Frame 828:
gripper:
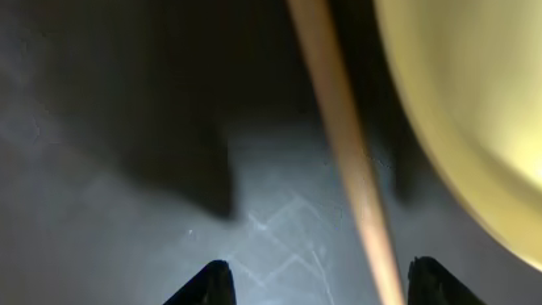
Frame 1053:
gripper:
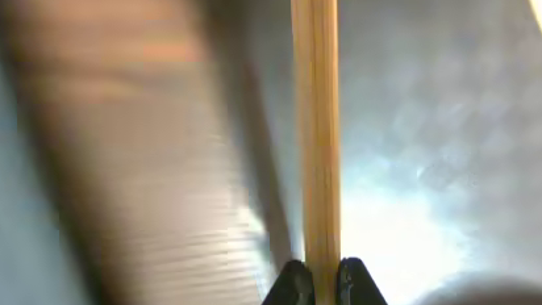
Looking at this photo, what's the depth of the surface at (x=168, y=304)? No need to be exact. 19 cm
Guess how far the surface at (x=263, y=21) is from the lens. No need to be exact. 15 cm
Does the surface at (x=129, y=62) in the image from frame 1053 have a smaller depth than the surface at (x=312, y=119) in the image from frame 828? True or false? false
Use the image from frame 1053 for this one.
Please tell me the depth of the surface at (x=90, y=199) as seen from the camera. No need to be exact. 18 cm
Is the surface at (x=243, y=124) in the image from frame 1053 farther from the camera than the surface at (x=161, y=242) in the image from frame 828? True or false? true
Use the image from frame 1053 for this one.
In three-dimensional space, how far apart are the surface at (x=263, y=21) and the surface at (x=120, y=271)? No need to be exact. 12 cm
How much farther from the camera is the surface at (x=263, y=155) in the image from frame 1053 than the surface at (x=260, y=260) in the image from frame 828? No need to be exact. 6 cm
